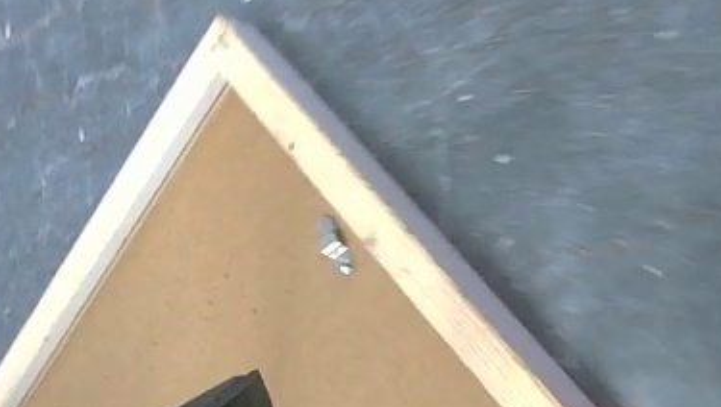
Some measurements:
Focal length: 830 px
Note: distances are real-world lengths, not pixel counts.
<question>If I drew a straight line from the spot at (320, 22) to the spot at (710, 79), how long would it be?</question>
<answer>The spot at (320, 22) and the spot at (710, 79) sit about 0.152 metres from each other.</answer>
<question>Now find how far the spot at (170, 200) is from the spot at (195, 45).</question>
<answer>A string stretched from the spot at (195, 45) to the spot at (170, 200) would measure 0.065 metres.</answer>
<question>Please estimate how far the spot at (162, 96) lies from the spot at (222, 54).</question>
<answer>Measured point to point, the spot at (162, 96) and the spot at (222, 54) are 0.048 metres apart.</answer>
<question>Could you figure out which of the spot at (162, 96) and the spot at (710, 79) is farther away?</question>
<answer>For the spot at (162, 96) versus the spot at (710, 79), the deeper object is the spot at (162, 96).</answer>
